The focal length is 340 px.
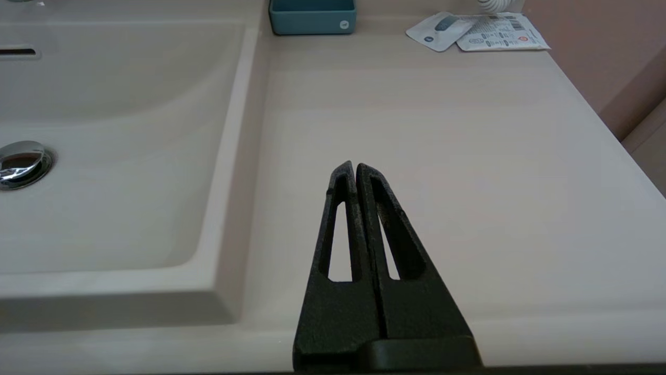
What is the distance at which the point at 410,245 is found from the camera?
0.09m

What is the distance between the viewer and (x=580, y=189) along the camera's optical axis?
31.4 cm

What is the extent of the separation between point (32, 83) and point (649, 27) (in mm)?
942

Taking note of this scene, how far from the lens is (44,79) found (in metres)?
0.42

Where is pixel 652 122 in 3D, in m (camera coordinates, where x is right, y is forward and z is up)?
(0.670, 0.698, 0.137)

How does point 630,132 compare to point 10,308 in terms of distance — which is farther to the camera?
point 630,132

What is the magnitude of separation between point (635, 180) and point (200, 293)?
1.300 feet

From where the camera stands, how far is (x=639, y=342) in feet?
0.76

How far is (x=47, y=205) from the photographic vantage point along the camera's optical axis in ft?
1.20

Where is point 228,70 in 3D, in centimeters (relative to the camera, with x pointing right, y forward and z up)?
(-12.9, 41.2, 14.4)

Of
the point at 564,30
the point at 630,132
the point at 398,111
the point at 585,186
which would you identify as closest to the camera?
the point at 585,186

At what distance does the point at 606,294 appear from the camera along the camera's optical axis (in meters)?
0.25

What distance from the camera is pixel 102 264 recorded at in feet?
1.02

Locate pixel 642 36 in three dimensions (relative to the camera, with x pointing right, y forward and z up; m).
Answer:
(0.536, 0.578, 0.262)

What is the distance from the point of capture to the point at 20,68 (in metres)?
0.41

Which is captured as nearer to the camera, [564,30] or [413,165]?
[413,165]

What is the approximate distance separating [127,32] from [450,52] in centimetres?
40.6

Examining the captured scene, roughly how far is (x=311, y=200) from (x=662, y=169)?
79.3cm

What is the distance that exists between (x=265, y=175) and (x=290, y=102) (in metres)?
0.11

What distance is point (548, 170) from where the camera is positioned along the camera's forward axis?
1.075 ft

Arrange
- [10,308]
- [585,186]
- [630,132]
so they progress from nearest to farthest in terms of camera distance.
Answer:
[10,308], [585,186], [630,132]

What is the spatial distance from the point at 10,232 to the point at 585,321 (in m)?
0.53

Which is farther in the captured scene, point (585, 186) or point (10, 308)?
point (585, 186)
